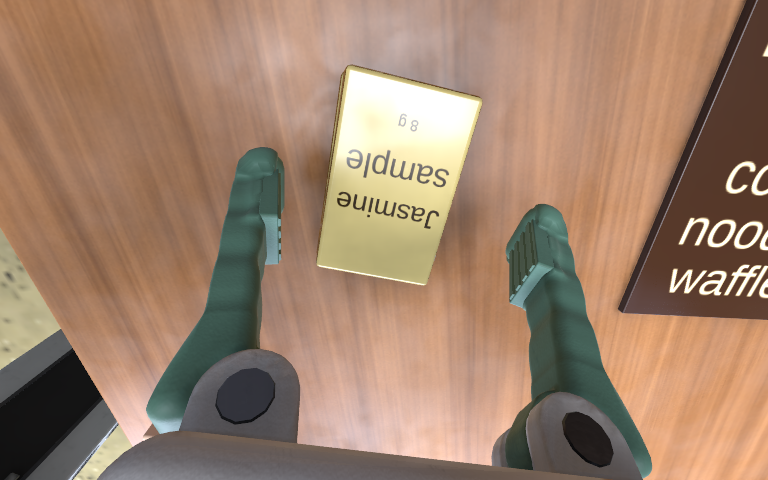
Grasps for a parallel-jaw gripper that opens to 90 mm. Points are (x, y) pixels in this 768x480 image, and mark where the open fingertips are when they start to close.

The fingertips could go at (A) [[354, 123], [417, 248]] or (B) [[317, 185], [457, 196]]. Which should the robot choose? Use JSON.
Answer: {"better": "B", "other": "too_narrow"}

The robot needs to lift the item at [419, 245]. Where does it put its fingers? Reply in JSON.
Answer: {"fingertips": [[315, 166], [462, 198]]}

